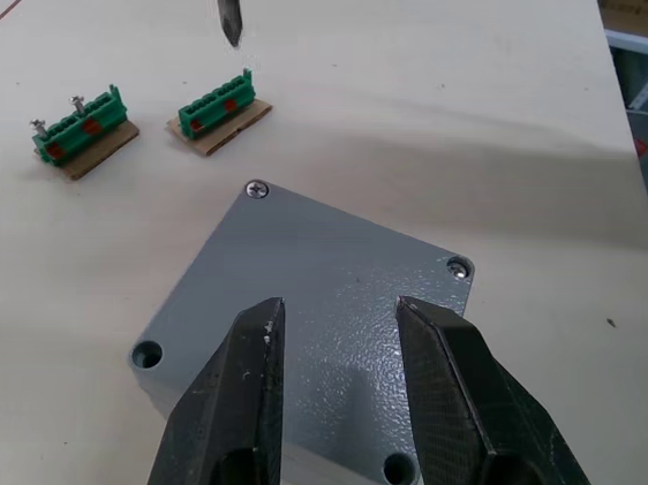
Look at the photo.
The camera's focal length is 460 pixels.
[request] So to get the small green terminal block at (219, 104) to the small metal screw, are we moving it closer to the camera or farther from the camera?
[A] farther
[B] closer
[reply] B
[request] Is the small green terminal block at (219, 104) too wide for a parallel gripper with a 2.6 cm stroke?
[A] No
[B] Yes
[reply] A
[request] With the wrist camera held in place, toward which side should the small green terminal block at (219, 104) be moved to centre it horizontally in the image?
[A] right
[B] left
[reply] A
